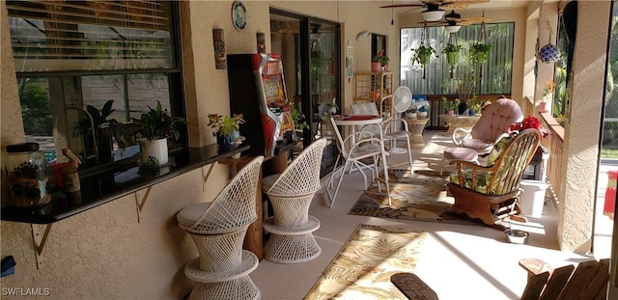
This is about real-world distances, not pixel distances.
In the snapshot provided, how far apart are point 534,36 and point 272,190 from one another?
6932mm

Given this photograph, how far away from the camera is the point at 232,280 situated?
2.83 metres

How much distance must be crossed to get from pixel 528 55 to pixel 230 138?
22.6 ft

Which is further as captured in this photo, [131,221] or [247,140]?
[247,140]

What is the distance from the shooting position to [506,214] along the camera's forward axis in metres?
4.21

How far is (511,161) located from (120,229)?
3169mm

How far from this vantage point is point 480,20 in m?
6.19

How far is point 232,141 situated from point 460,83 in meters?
7.58

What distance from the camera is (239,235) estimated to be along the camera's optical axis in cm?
282

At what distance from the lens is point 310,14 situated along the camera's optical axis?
17.2ft

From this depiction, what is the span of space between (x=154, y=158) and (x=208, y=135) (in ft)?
2.58

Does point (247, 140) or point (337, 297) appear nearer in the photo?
point (337, 297)

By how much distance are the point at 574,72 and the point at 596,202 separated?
1.01 meters

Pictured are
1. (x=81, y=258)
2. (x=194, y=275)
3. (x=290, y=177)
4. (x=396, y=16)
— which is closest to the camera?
(x=81, y=258)

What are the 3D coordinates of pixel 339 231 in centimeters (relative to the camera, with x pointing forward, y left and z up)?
(418, -28, -75)

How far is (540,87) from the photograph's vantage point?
629cm

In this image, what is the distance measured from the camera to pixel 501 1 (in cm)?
762

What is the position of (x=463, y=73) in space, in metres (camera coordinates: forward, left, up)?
(9.60, -3.27, 1.61)

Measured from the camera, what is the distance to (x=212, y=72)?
3.34 m

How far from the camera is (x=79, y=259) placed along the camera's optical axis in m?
2.18

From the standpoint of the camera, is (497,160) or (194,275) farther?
(497,160)

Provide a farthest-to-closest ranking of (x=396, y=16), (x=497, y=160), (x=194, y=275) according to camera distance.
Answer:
1. (x=396, y=16)
2. (x=497, y=160)
3. (x=194, y=275)

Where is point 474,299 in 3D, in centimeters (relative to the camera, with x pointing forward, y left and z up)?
(294, -107, -97)
